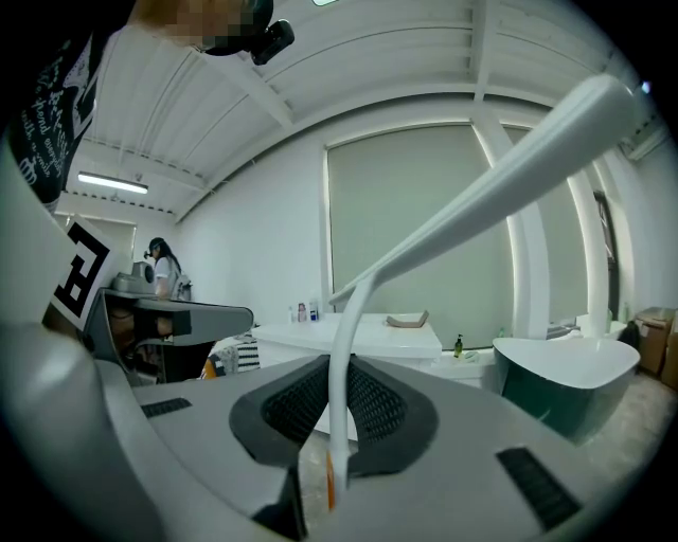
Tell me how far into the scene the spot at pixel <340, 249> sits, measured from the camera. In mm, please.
1448 millimeters

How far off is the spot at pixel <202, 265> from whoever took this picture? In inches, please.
80.7 inches

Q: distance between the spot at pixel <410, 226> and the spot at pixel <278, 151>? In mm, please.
1717 millimeters

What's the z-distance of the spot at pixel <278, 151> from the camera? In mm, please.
1569 millimeters

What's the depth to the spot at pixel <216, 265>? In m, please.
1.883 meters

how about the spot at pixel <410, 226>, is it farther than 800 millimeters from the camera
yes

